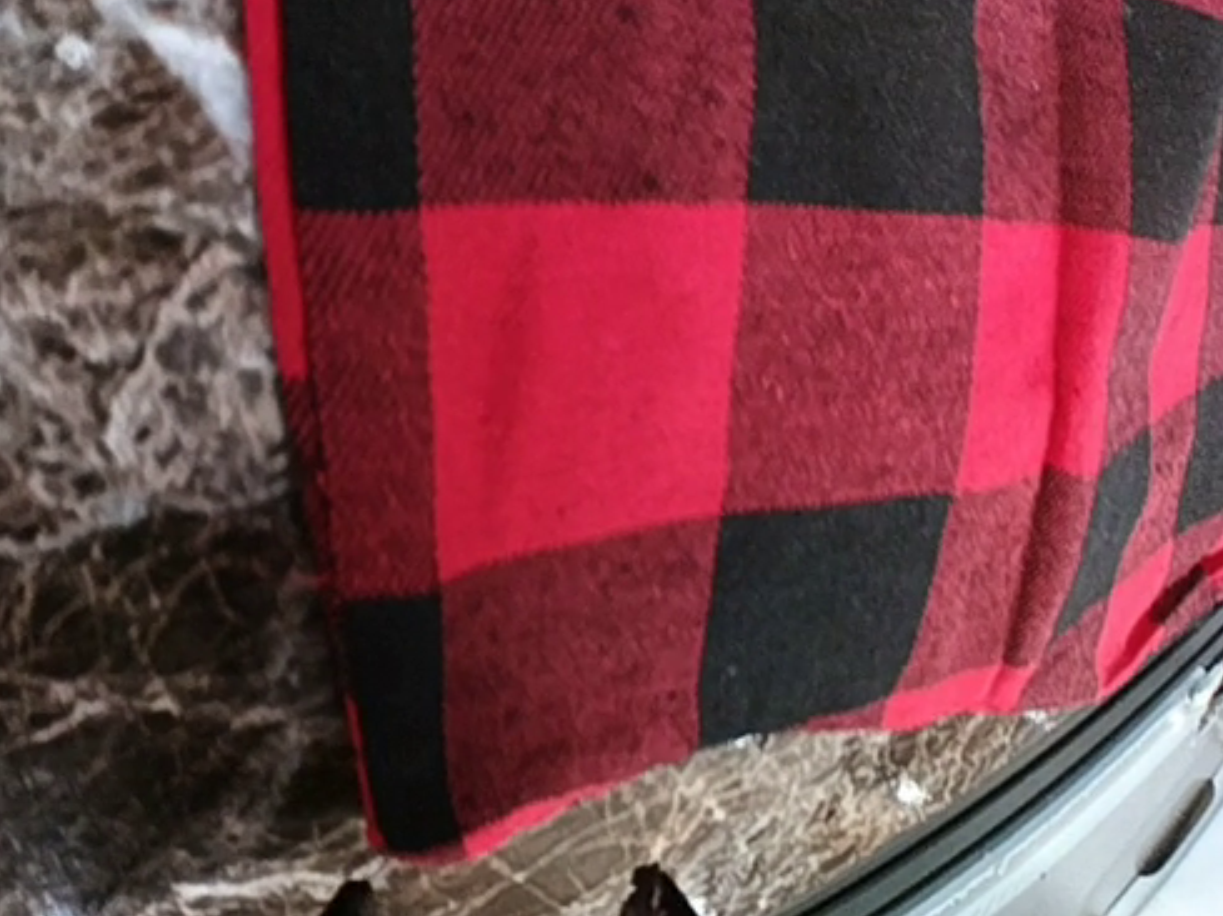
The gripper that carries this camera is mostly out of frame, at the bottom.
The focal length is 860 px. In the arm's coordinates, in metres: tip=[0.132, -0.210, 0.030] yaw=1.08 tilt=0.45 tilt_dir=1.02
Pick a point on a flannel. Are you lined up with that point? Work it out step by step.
Flannel: pixel (789, 249)
Spot straight below the gripper: (456, 831)
Error right in the picture ≈ 0.043 m
Error up in the picture ≈ 0.070 m
Picture right, in the arm's axes = (cos(yaw), sin(yaw)) = (cos(1.08), sin(1.08)) = (0.471, 0.882)
Picture up, in the arm's axes = (-sin(yaw), cos(yaw)) = (-0.882, 0.471)
Move = error right × picture right + error up × picture up = 0.043 × (0.471, 0.882) + 0.070 × (-0.882, 0.471) = (-0.041, 0.071) m
New position = tip + move = (0.132, -0.210) + (-0.041, 0.071) = (0.091, -0.139) m
Distance to move = √((-0.041)² + 0.071²) = 0.082 m
Lined up (within 0.02 m)? 0.082 ≥ 0.02, so no
